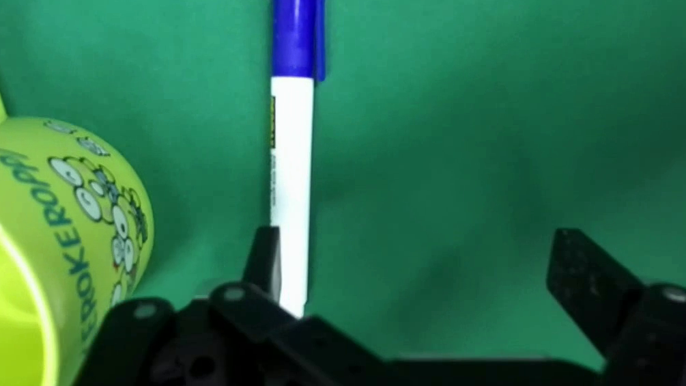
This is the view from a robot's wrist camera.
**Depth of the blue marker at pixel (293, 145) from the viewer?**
18.2 centimetres

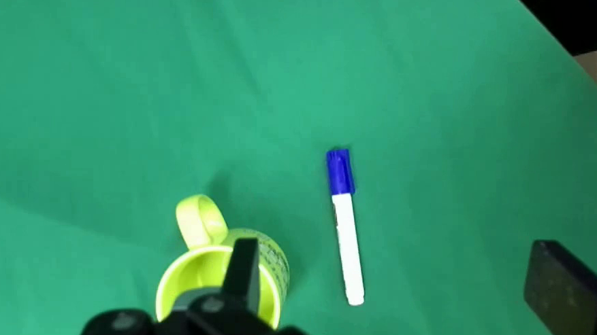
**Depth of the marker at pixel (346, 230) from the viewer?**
40.7 centimetres

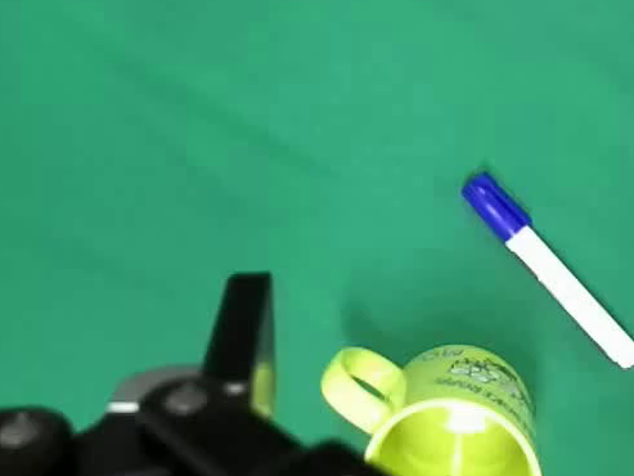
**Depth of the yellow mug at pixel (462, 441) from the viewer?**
53.5 centimetres

